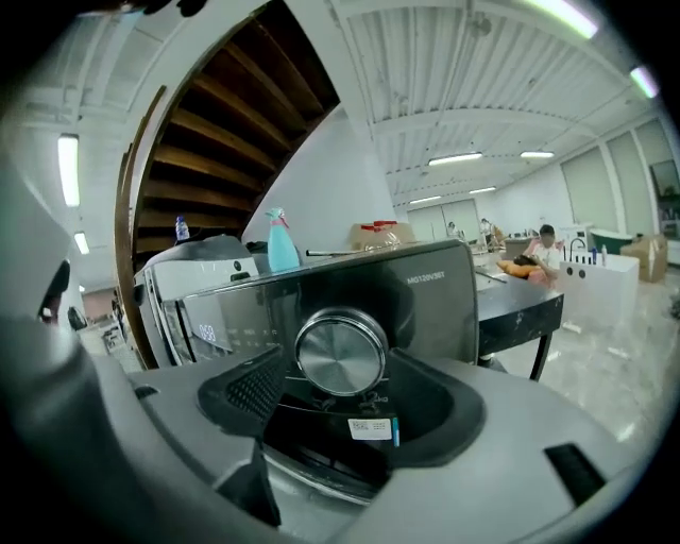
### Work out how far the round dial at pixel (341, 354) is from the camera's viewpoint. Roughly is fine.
The round dial at pixel (341, 354) appears at a camera distance of 9 centimeters.

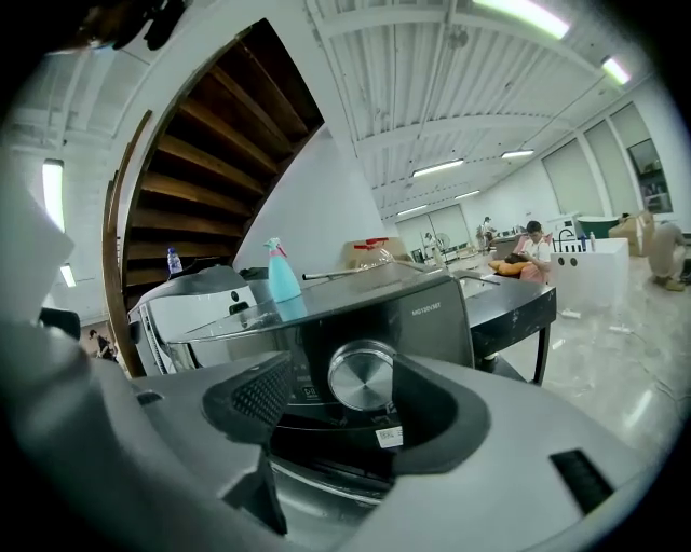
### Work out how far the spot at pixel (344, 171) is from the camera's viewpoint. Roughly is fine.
The spot at pixel (344, 171) appears at a camera distance of 162 centimeters.

